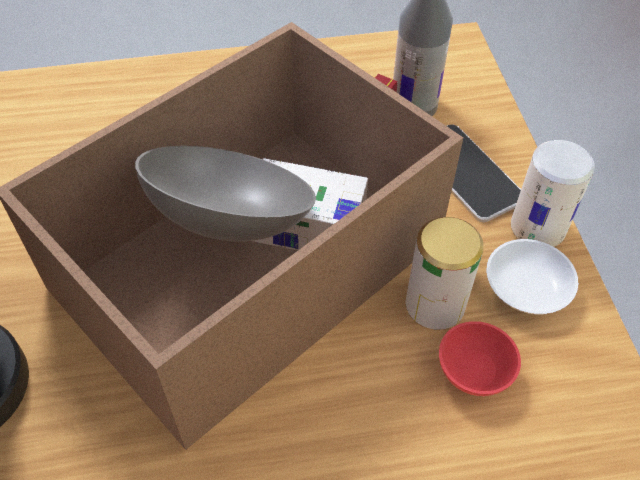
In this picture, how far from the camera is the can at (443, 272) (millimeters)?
approximately 718 mm
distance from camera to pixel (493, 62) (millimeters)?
approximately 1081 mm
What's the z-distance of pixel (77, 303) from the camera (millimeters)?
approximately 715 mm
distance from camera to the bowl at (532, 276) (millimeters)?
approximately 846 mm
